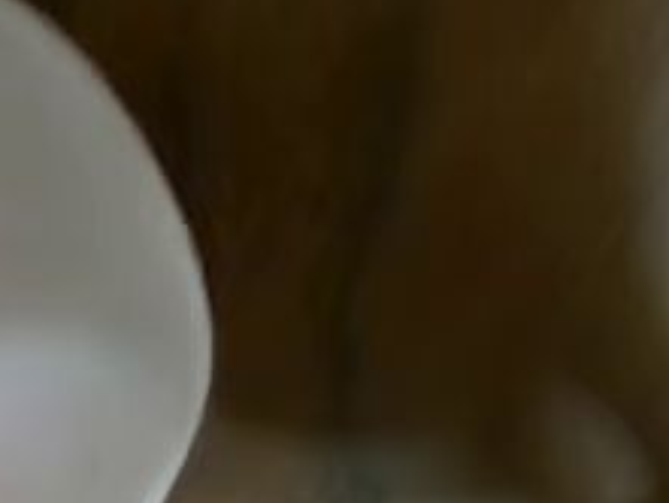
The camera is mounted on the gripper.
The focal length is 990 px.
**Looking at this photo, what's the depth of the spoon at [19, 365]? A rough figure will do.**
10 cm

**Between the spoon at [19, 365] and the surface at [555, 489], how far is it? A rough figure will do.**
5 cm

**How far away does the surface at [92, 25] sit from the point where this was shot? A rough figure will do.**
9 cm

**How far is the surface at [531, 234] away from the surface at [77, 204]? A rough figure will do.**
4 cm

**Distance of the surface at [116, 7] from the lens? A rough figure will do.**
9 cm

